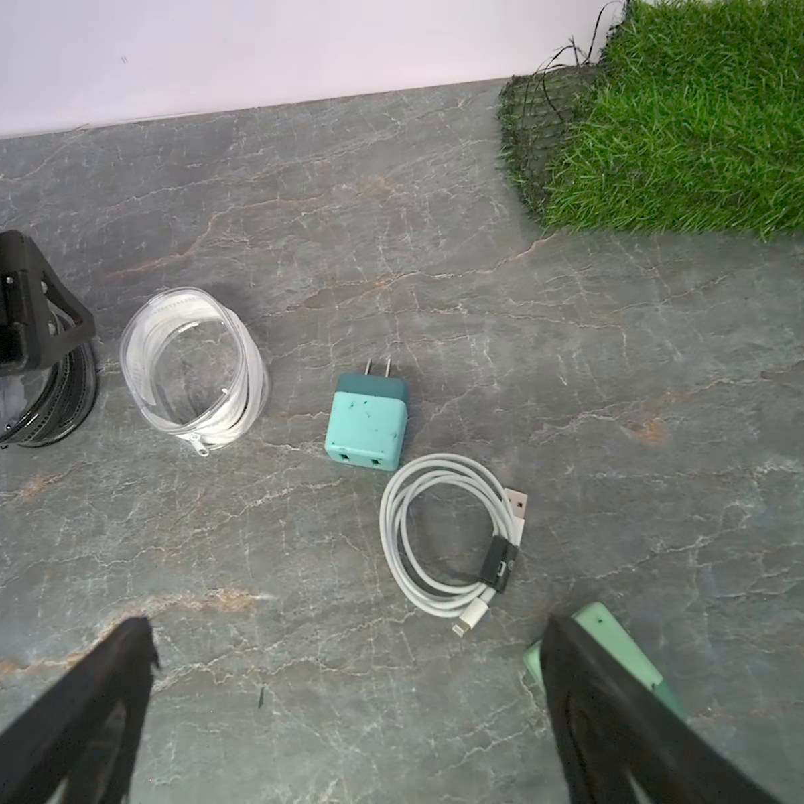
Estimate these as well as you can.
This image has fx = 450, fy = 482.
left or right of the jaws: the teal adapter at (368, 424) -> right
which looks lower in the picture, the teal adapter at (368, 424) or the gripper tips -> the gripper tips
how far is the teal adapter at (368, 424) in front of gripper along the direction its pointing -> approx. 15.3 centimetres
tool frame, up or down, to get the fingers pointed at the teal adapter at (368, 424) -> down
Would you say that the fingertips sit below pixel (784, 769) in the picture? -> no
